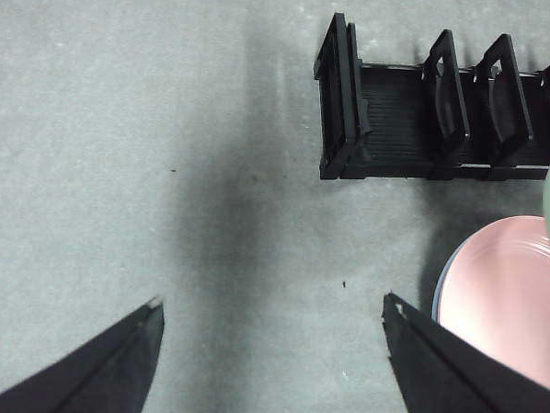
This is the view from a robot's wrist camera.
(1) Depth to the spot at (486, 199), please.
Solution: 0.410m
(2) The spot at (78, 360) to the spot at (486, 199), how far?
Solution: 0.409m
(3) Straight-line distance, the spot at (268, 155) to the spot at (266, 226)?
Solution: 0.069m
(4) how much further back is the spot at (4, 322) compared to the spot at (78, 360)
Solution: 0.237m
